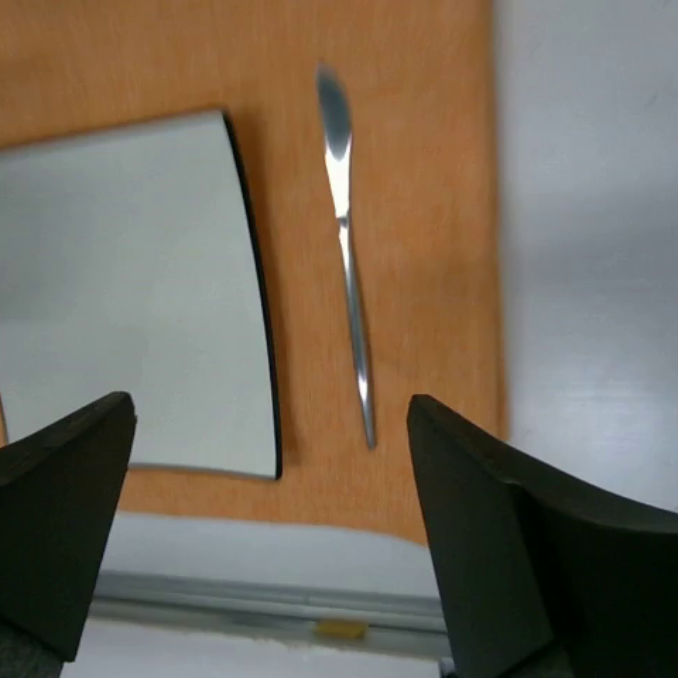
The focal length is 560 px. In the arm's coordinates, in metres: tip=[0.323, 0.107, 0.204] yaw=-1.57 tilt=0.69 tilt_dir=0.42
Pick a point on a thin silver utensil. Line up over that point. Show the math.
Thin silver utensil: at (332, 102)
Where the gripper would land: (381, 295)
Error right in the picture ≈ -0.029 m
Error up in the picture ≈ 0.101 m
Picture right, in the arm's axes = (cos(yaw), sin(yaw)) = (cos(-1.57), sin(-1.57)) = (0.001, -1.000)
Picture up, in the arm's axes = (-sin(yaw), cos(yaw)) = (1.000, 0.001)
Move = error right × picture right + error up × picture up = -0.029 × (0.001, -1.000) + 0.101 × (1.000, 0.001) = (0.101, 0.029) m
Target = tip + move = (0.323, 0.107) + (0.101, 0.029) = (0.424, 0.136) m
Distance to move = √(0.101² + 0.029²) = 0.105 m
Lined up already (within 0.02 m)? 0.105 ≥ 0.02, so no
